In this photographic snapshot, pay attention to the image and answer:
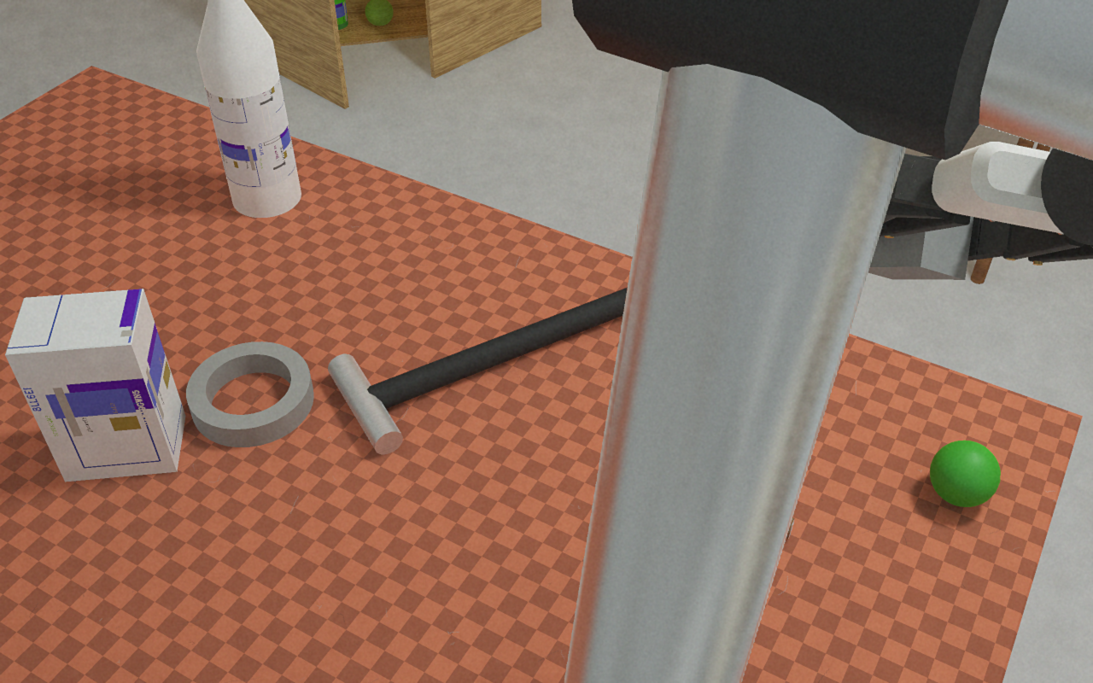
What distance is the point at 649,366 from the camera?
0.344 m

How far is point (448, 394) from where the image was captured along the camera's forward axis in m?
1.027

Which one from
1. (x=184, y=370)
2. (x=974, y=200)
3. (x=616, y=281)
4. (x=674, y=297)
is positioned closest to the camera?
(x=674, y=297)

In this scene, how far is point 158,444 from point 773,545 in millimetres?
682

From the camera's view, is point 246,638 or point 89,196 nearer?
point 246,638

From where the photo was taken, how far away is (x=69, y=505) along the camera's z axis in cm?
93.4

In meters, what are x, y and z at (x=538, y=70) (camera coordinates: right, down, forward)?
(-0.021, -0.702, 2.873)

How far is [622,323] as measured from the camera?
367 mm

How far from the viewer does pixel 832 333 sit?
0.330 meters

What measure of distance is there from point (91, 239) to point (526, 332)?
500mm

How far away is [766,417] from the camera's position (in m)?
0.339

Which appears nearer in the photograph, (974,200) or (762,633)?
(974,200)

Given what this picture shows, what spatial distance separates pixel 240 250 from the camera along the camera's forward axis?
1178 mm

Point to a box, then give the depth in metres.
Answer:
(98, 383), 0.877 metres

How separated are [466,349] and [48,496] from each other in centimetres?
38.1

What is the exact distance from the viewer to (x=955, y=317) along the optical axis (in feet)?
7.197

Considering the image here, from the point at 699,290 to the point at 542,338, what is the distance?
2.418 feet

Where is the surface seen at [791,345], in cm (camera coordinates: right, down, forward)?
(7.1, 0.1, 32.4)
